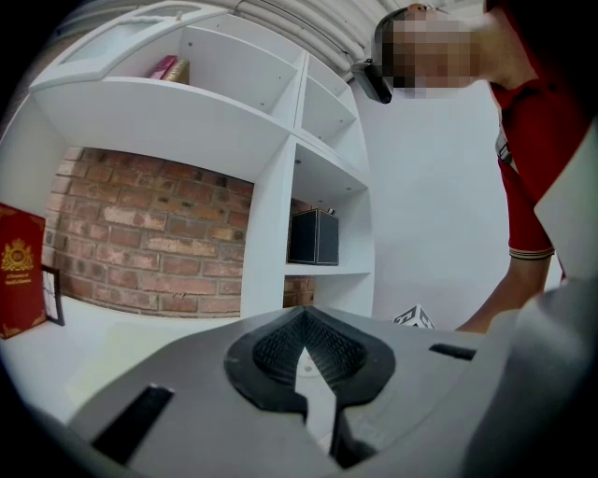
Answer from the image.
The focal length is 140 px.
Question: the depth at the black box at (312, 236) (inches)?
Answer: 11.3

Question: Roughly how far is the black box at (312, 236) from the spot at (302, 247) in the actual scene (inches)?
Answer: 1.4

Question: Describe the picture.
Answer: A fisheye view from a gripper shows white shelving against a wall, a red folder on the left, and a person in a red shirt with a blurred face on the right.

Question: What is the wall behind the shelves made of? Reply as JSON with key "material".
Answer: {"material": "brick"}

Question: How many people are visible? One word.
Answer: One

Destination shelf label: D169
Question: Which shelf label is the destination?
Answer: Shelf D169

